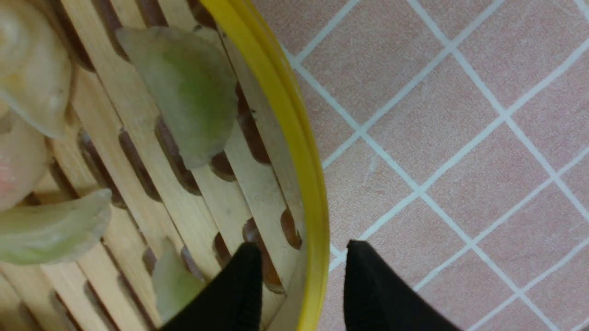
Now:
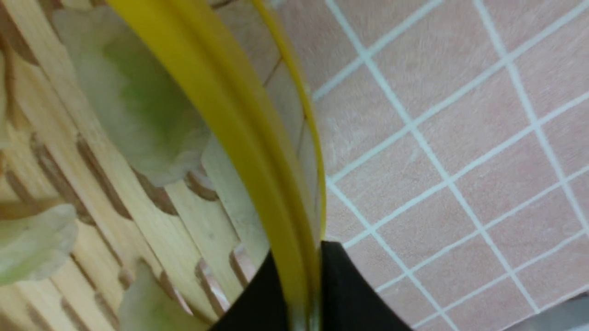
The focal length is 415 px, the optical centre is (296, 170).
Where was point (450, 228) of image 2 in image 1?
[434, 246]
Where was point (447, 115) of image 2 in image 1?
[399, 115]
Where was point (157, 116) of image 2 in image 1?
moved
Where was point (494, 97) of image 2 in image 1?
[448, 88]
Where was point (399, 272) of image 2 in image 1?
hidden
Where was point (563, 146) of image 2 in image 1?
[543, 135]
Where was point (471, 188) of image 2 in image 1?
[448, 196]
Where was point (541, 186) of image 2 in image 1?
[530, 185]
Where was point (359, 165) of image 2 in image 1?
hidden
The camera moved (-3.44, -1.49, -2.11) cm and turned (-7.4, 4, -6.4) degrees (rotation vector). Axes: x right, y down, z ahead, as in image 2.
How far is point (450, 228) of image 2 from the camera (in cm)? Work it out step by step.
Same point in image 1: (434, 246)
Lens distortion: small
With the camera's turn undone = (434, 246) rotated by (7.4, -4, 6.4) degrees = (395, 203)
Shift in x = 395 - 450 = -55 px
Pixels from centre = 395 - 296 = 99 px
Depth = (focal length * move right - pixels from centre * move ahead) / shift = (415 * (-3.44) - 99 * (-2.11)) / (-55) = (-1427.6 - (-208.89)) / (-55) = -1218.71 / (-55) = 22.2 cm
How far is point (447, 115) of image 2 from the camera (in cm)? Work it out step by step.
Same point in image 1: (399, 115)
Lens distortion: small
With the camera's turn undone = (399, 115) rotated by (7.4, -4, 6.4) degrees = (379, 71)
Shift in x = 379 - 447 = -68 px
Pixels from centre = 379 - 296 = 83 px
Depth = (focal length * move right - pixels from centre * move ahead) / shift = (415 * (-3.44) - 83 * (-2.11)) / (-68) = (-1427.6 - (-175.13)) / (-68) = -1252.47 / (-68) = 18.4 cm
